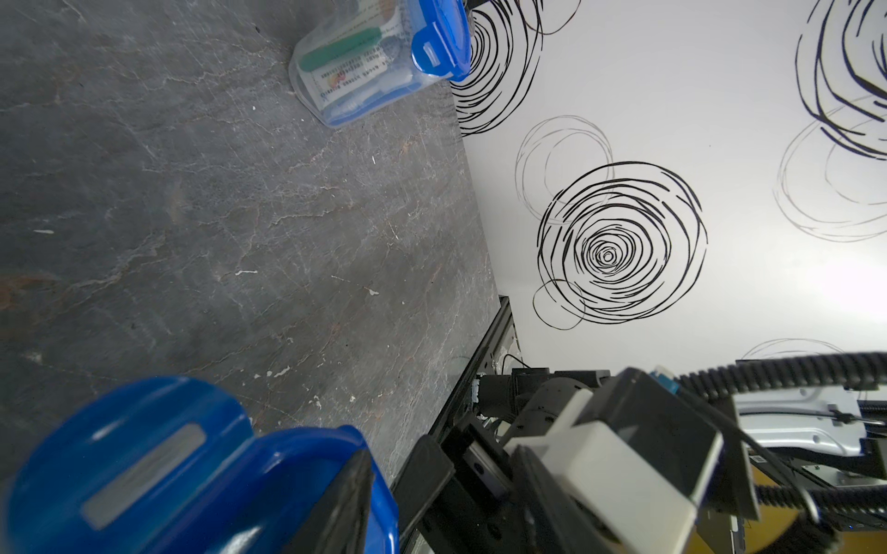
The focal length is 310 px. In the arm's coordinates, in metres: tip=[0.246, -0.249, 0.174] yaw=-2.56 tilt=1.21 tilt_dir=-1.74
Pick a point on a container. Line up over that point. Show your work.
Container: pixel (383, 49)
Going straight down, the gripper lands at: (174, 420)
Error right in the image: about 0.046 m
Error up in the image: about 0.249 m
Image right, in the arm's axes = (cos(yaw), sin(yaw)) = (cos(-2.56), sin(-2.56)) = (-0.836, -0.549)
Image up, in the arm's axes = (-sin(yaw), cos(yaw)) = (0.549, -0.836)
Move = error right * image right + error up * image up = 0.046 * (-0.836, -0.549) + 0.249 * (0.549, -0.836) = (0.098, -0.233) m
New position = tip + move = (0.246, -0.249) + (0.098, -0.233) = (0.344, -0.482) m
Length of the move = sqrt(0.098^2 + (-0.233)^2) = 0.253 m
Lined up before moving (within 0.02 m)? 0.253 >= 0.02, so no
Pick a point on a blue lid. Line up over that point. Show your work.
Blue lid: pixel (441, 43)
Going straight down, the gripper lands at: (174, 420)
Error right in the image: about 0.055 m
Error up in the image: about 0.237 m
Image right, in the arm's axes = (cos(yaw), sin(yaw)) = (cos(-2.56), sin(-2.56)) = (-0.836, -0.549)
Image up, in the arm's axes = (-sin(yaw), cos(yaw)) = (0.549, -0.836)
Move = error right * image right + error up * image up = 0.055 * (-0.836, -0.549) + 0.237 * (0.549, -0.836) = (0.084, -0.228) m
New position = tip + move = (0.246, -0.249) + (0.084, -0.228) = (0.330, -0.477) m
Length of the move = sqrt(0.084^2 + (-0.228)^2) = 0.243 m
Lined up before moving (within 0.02 m)? 0.243 >= 0.02, so no
